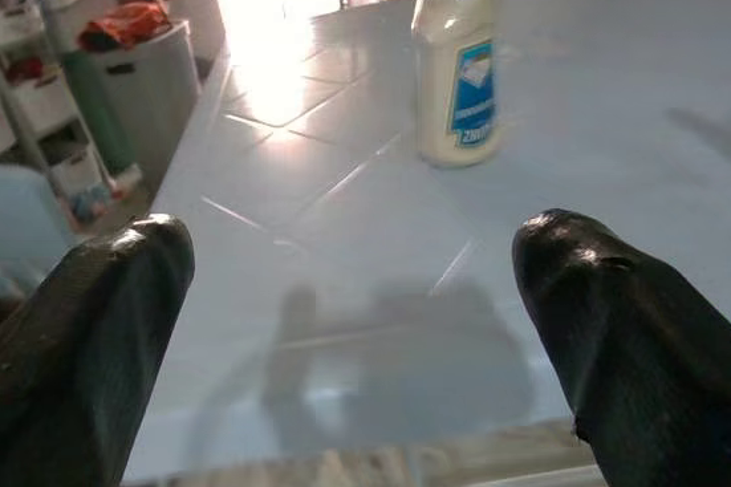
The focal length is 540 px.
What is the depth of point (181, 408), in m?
0.246
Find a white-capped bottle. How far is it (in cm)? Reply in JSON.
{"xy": [453, 17], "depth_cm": 31.1}
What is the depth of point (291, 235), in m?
0.349
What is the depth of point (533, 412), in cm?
22.6
